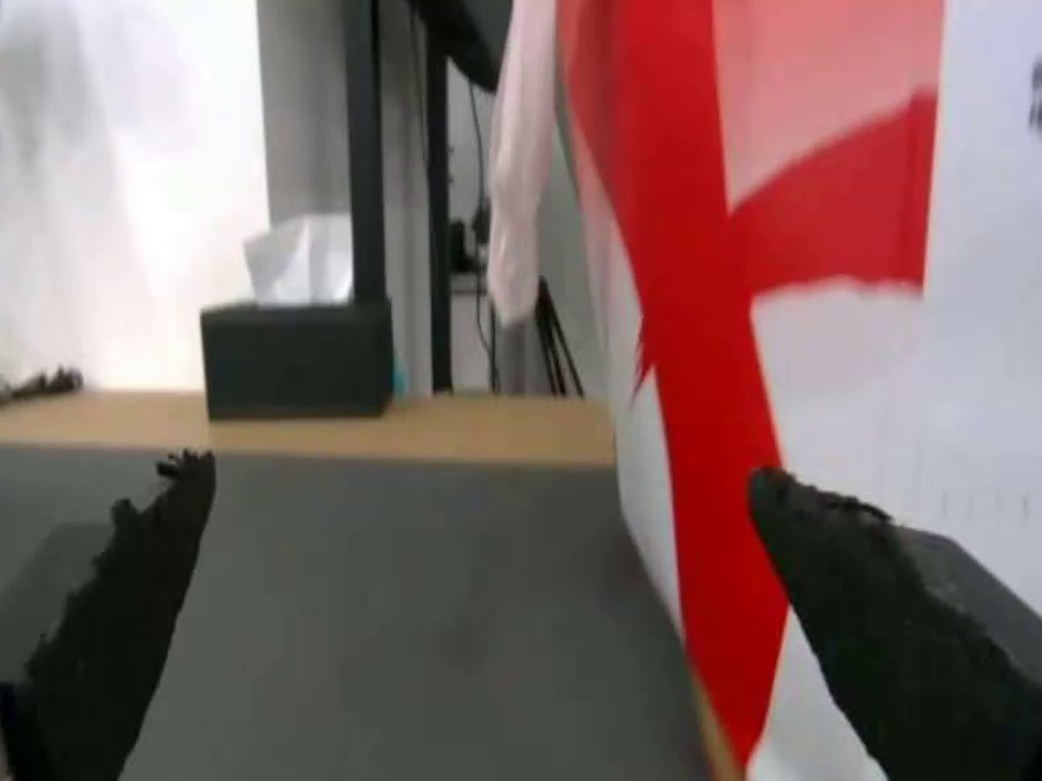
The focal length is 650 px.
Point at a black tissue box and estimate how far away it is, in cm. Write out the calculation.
Location: (314, 359)
Opposite edges: (205, 364), (392, 356)
Apparent size = sqrt((392 - 205)**2 + (364 - 356)**2) = 187 px
Real size ~ 21.3 cm
Distance from the camera = focal length * real size / apparent size = 650 * 21.3 / 187 = 74.0 cm
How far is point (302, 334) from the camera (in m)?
0.711
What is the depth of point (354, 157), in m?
0.926
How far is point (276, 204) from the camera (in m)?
0.876
